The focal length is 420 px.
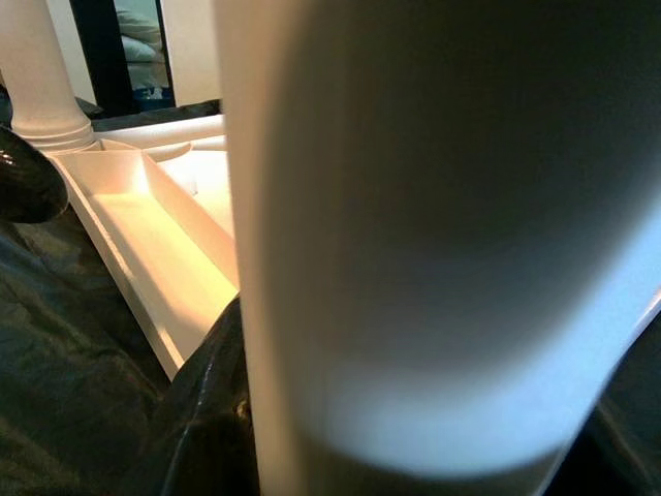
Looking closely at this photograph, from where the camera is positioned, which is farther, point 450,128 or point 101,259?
point 101,259

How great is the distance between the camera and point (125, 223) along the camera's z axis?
0.250 metres

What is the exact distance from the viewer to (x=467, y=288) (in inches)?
1.92

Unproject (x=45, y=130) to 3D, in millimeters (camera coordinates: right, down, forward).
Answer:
(-199, -80, 289)

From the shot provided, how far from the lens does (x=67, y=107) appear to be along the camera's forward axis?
30.2 cm

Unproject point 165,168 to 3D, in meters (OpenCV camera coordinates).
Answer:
(-0.115, -0.053, 0.291)

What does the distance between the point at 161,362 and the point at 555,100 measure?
0.163 metres

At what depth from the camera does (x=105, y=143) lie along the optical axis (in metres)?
0.303

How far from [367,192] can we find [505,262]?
0.060 feet

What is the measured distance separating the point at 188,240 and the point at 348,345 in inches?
8.23

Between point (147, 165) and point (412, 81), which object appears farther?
point (147, 165)

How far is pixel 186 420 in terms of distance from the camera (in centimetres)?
5.6

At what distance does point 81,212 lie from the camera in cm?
24.2

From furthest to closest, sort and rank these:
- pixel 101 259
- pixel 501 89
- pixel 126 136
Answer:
pixel 126 136 → pixel 101 259 → pixel 501 89

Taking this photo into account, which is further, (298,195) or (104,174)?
(104,174)

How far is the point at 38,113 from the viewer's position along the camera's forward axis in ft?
0.962

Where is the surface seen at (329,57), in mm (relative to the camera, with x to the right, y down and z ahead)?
(0, -18, 41)

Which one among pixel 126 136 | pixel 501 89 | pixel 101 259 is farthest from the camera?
pixel 126 136

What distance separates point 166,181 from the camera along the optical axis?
27.0 cm

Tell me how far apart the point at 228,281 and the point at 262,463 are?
156 millimetres

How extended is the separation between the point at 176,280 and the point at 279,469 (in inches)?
6.28

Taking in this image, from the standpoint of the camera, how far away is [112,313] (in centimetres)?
19.2

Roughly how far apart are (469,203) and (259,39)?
2.9 cm
